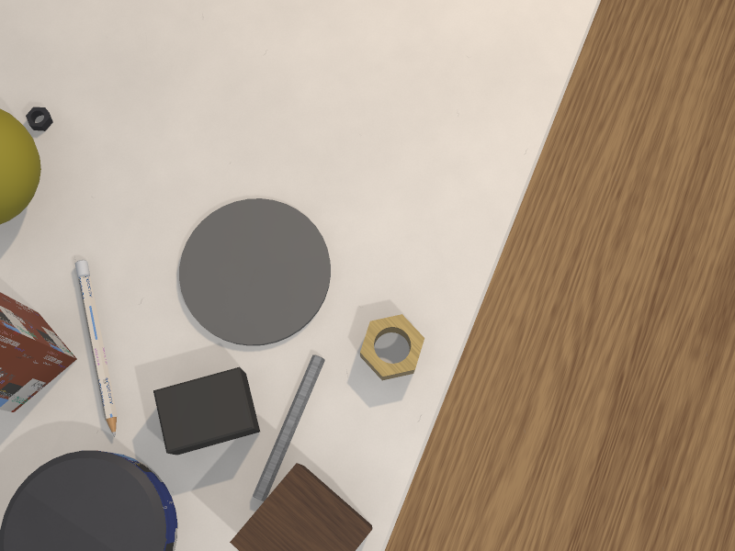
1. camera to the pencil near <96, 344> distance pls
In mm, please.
471
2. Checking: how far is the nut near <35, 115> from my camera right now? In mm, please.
511
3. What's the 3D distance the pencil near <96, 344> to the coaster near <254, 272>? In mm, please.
98
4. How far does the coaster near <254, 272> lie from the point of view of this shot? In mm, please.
484
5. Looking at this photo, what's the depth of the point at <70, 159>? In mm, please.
507
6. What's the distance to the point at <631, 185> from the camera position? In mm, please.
1279
